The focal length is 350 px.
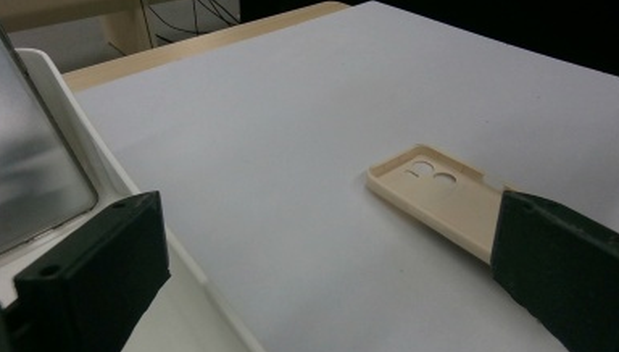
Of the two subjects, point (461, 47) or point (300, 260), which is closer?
point (300, 260)

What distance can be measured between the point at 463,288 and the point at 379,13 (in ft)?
1.631

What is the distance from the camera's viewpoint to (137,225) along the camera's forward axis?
7.9 cm

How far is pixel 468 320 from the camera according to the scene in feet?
0.689

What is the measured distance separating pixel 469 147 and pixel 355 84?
0.149 m

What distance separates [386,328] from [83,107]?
344 millimetres

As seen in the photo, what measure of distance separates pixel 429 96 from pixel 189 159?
0.904 ft

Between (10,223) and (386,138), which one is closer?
(10,223)

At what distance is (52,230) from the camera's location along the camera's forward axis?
0.749 feet

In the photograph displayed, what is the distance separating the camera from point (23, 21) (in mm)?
1243

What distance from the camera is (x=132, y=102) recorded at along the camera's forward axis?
14.01 inches

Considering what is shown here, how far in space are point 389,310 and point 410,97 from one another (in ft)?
0.863

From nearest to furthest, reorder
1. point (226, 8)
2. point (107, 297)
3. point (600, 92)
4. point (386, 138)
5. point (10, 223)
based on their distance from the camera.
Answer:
1. point (107, 297)
2. point (10, 223)
3. point (386, 138)
4. point (600, 92)
5. point (226, 8)

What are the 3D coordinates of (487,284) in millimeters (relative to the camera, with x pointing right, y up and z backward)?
(116, -71, -230)

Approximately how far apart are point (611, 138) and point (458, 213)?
0.225 m

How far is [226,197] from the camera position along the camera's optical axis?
26.9 cm

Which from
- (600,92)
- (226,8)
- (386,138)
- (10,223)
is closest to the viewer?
(10,223)

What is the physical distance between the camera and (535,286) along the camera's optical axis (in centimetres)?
8.1

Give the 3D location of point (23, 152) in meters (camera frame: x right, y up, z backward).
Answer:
(-0.184, 0.015, -0.217)

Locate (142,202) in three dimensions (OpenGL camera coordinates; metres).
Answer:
(-0.041, -0.006, -0.084)

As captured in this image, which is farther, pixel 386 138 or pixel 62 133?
pixel 386 138

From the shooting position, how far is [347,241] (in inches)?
9.75

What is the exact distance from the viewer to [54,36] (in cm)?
194.1
